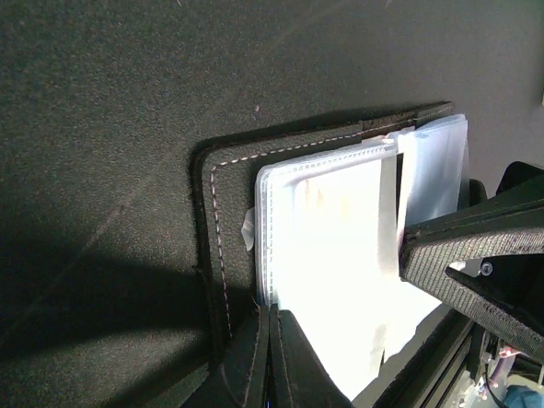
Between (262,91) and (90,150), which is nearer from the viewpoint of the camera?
(90,150)

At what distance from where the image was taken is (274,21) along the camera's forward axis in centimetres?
8.7

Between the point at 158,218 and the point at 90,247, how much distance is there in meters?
0.014

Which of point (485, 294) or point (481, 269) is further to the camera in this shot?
point (481, 269)

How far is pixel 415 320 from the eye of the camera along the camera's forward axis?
6.43 inches

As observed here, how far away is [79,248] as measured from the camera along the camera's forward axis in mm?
63

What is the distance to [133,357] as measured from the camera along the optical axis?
75 mm

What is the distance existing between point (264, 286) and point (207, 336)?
19mm

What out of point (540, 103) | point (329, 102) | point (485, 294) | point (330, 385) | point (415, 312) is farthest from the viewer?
point (540, 103)

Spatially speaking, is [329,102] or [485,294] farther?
[485,294]

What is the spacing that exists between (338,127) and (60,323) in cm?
8.7

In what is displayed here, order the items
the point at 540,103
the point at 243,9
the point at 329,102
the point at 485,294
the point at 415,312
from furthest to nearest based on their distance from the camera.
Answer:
the point at 540,103, the point at 415,312, the point at 485,294, the point at 329,102, the point at 243,9

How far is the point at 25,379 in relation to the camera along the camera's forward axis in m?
0.060

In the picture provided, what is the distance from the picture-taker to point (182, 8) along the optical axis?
0.069m

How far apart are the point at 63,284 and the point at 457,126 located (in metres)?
0.158

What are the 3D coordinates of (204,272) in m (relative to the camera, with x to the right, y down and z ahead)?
(-0.016, 0.016, 0.084)

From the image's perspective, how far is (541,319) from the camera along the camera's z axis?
138mm

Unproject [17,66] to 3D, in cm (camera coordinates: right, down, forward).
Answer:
(-3.7, -2.0, 5.1)

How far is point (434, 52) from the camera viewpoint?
0.158m

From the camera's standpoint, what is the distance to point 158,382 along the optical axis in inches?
3.18

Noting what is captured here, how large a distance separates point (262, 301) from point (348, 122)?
0.064 meters

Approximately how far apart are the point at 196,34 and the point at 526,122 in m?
0.385

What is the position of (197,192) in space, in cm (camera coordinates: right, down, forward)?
(-1.6, -0.2, 7.9)
